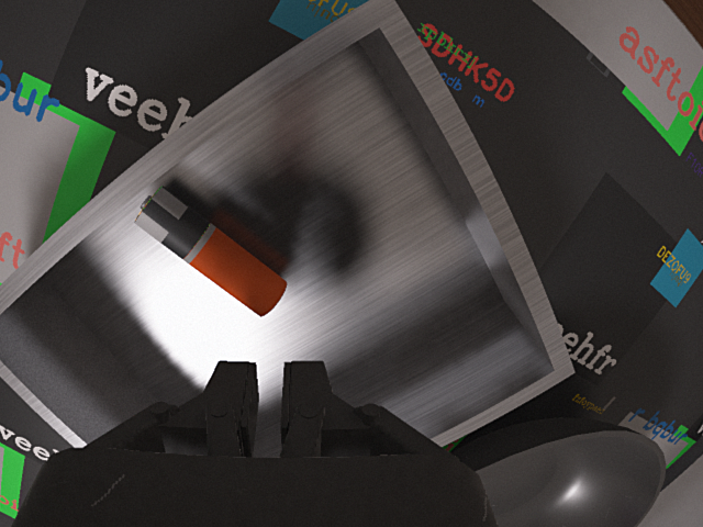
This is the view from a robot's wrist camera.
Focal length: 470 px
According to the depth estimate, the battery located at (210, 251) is 13.3 cm from the camera.
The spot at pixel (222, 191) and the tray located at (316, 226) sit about 3.2 cm from each other.
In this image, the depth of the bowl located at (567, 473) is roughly 21.5 cm.
